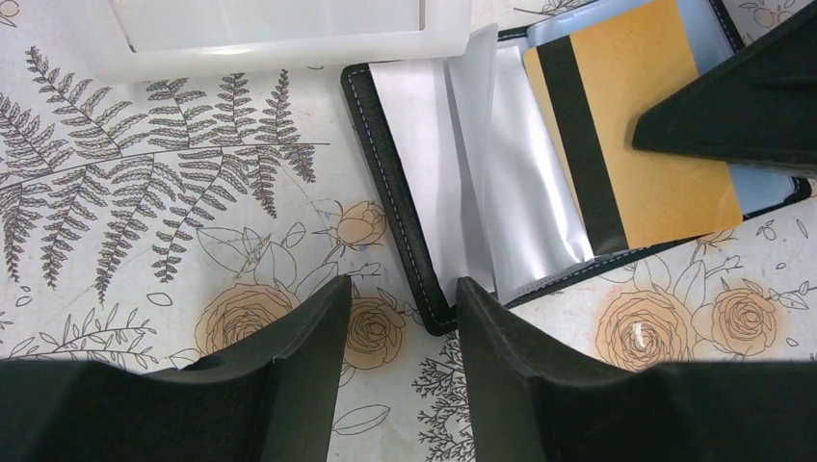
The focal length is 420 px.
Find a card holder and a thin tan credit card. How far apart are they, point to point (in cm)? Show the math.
Card holder: at (383, 161), depth ~ 15.7 cm
Thin tan credit card: at (653, 197), depth ~ 14.9 cm
Difference in the image plane ~ 9.9 cm
Depth difference = 15.7 - 14.9 = 0.8 cm
Straight-line distance = sqrt(difference in the image plane**2 + depth difference**2) = sqrt(9.9**2 + 0.8**2) = 9.9 cm
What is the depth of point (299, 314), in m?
0.10
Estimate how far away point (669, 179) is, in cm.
14.7
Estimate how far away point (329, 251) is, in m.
0.15
